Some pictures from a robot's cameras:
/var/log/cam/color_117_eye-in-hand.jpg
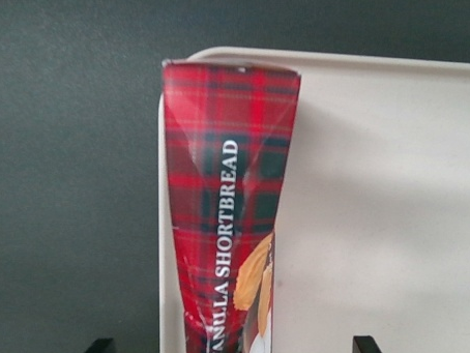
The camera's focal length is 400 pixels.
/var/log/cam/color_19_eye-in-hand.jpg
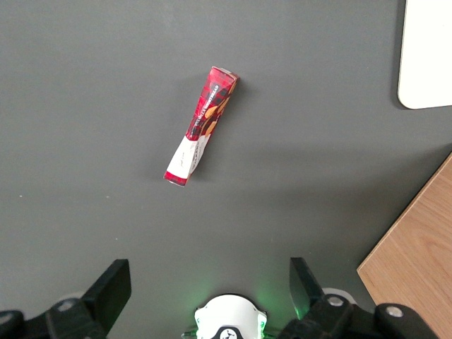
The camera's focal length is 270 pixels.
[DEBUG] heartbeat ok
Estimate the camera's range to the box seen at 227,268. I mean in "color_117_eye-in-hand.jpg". 4.6 in
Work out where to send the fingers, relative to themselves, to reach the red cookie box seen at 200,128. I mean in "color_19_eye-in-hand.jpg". left by 1.2 in / up by 3.0 in / forward by 11.8 in
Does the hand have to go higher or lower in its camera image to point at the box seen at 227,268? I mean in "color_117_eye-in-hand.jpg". up
